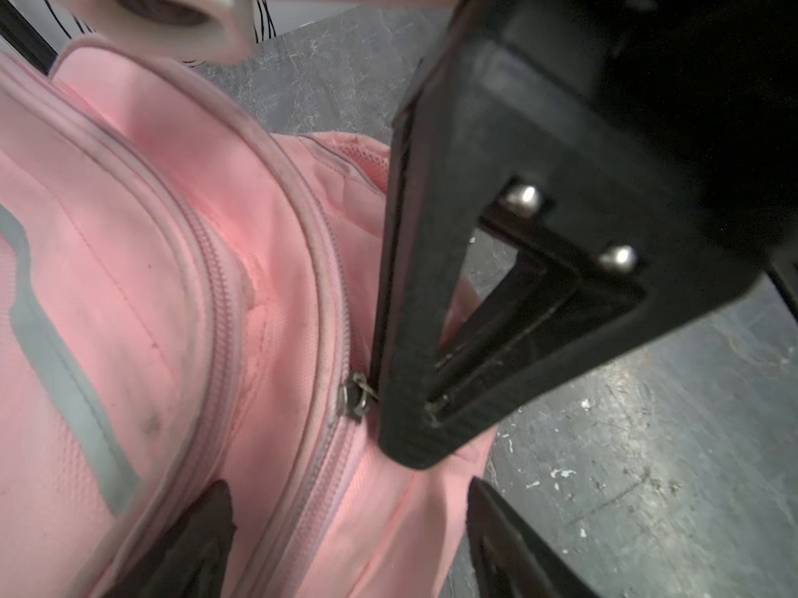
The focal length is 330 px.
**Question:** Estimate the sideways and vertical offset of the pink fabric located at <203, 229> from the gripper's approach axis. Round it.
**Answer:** left by 4 centimeters, up by 6 centimeters

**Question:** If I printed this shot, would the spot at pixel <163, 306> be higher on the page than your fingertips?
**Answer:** yes

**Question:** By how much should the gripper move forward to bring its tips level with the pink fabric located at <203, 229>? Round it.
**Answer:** 4 centimeters

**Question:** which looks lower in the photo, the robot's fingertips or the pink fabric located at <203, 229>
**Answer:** the robot's fingertips

